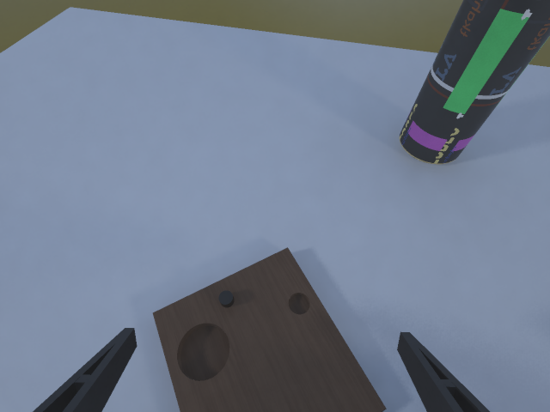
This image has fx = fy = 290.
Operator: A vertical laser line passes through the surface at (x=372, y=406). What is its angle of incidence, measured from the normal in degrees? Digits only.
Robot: 0
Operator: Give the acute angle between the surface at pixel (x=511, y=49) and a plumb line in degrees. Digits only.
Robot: 0
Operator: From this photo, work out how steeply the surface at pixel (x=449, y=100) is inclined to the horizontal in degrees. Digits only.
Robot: 90
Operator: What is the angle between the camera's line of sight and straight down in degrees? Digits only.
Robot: 34
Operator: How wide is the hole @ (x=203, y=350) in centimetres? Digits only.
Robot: 3
